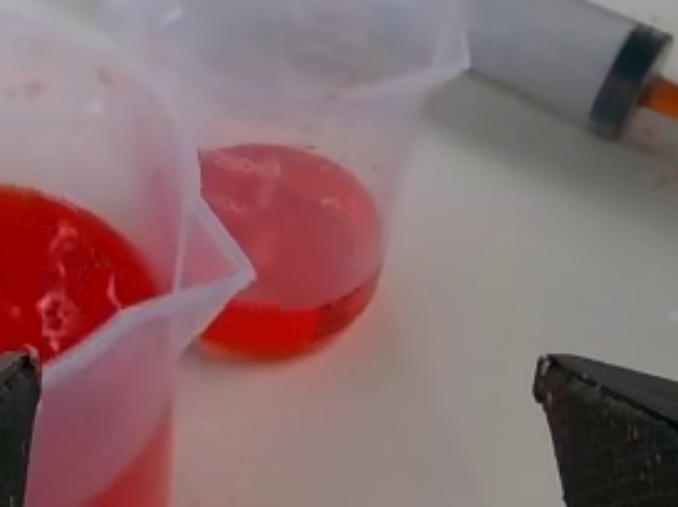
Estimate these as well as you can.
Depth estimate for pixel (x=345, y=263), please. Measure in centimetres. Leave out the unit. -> 24.9
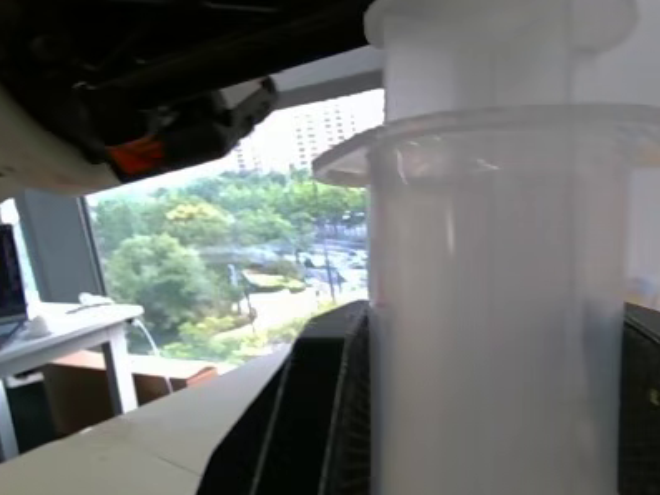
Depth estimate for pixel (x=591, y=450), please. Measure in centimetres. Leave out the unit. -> 7.7
